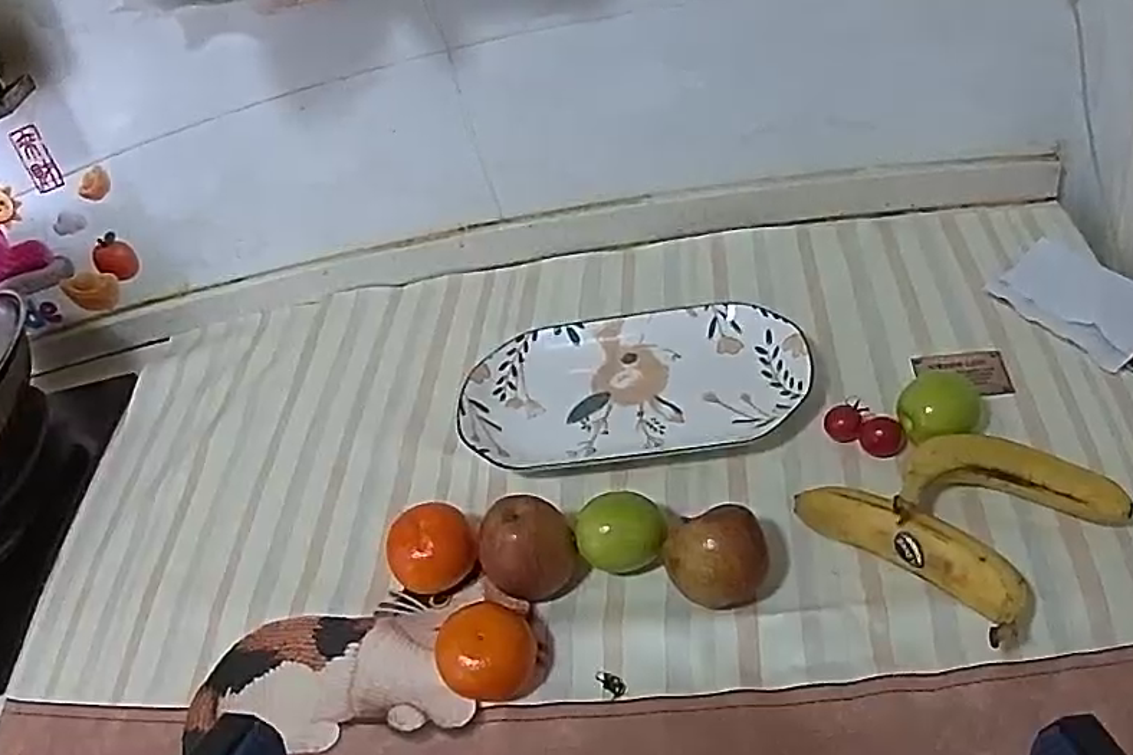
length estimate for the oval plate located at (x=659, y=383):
28.2 cm
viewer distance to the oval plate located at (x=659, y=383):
70.6 cm
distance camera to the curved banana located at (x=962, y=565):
52.6 cm
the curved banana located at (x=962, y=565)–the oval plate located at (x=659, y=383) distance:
29.0 cm
